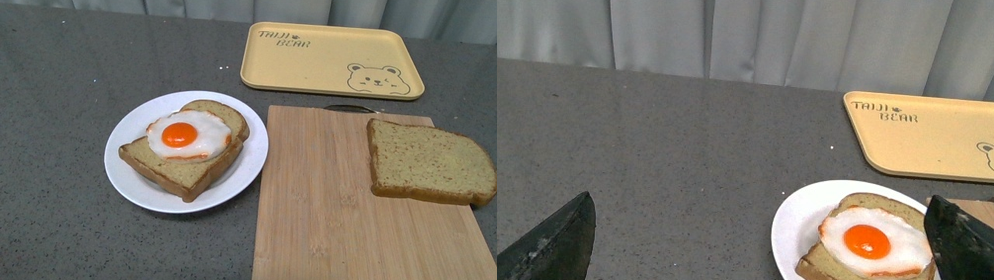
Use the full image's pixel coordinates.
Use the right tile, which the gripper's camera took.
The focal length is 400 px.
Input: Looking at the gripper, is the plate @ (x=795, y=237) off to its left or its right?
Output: Right
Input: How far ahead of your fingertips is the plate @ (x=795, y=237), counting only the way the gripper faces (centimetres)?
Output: Roughly 22 centimetres
